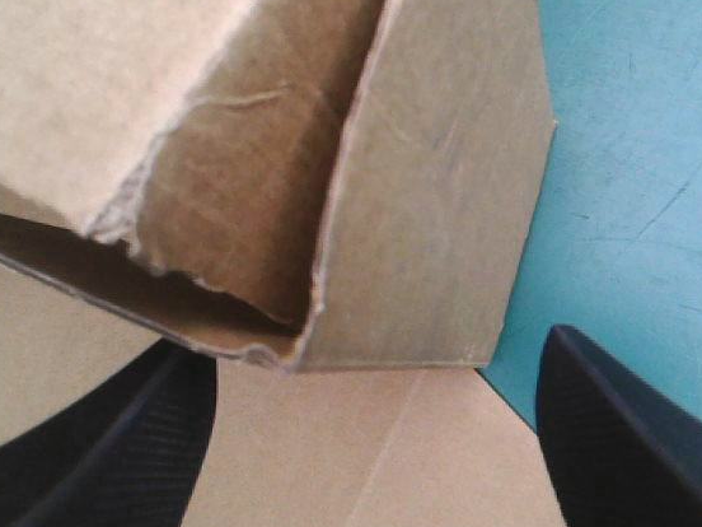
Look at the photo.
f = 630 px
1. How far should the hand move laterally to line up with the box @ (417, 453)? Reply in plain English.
1.8 cm to the right, more or less.
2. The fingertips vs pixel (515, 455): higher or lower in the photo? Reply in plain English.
In the photo, the fingertips appear higher than pixel (515, 455).
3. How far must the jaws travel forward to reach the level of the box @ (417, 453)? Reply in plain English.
10.4 cm ahead.
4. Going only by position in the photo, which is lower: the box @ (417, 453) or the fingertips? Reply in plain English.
The box @ (417, 453) is lower in the photo.
